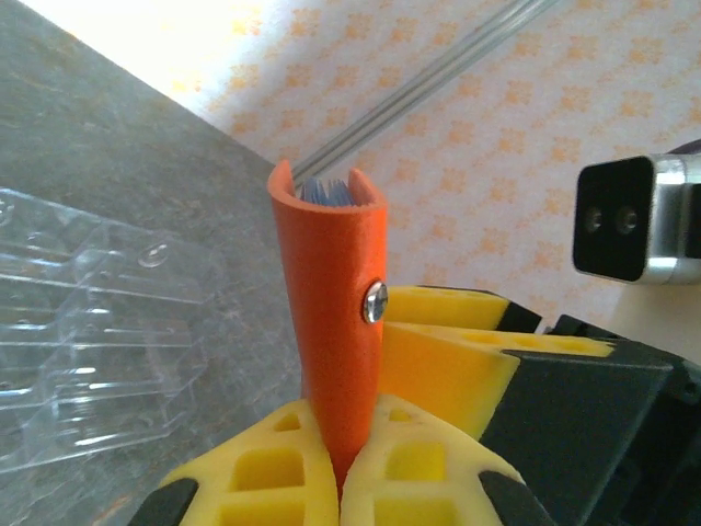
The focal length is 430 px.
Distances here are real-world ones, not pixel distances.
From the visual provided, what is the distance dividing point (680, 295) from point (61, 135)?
0.473m

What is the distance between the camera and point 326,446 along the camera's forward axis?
2.78 inches

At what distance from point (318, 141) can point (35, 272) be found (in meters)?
0.670

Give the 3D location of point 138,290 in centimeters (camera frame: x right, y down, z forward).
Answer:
(-18.0, 2.3, 37.3)

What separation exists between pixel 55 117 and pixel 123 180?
0.258ft

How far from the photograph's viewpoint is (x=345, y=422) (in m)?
0.068

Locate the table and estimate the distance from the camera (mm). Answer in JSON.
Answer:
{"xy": [88, 121], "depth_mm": 444}

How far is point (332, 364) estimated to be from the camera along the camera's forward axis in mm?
64

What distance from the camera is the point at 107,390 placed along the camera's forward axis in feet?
0.972

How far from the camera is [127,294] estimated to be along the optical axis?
1.182 feet

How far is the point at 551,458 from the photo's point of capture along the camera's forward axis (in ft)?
0.321

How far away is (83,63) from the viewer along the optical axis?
1.628 feet

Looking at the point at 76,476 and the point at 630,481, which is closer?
the point at 630,481

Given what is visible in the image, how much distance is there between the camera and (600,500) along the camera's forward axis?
10.8 cm

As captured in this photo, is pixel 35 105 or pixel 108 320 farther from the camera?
pixel 35 105

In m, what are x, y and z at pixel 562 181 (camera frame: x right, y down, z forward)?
(0.371, -0.141, 0.732)

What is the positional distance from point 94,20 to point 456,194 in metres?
0.609

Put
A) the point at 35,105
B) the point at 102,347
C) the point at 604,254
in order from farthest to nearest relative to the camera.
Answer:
1. the point at 35,105
2. the point at 102,347
3. the point at 604,254
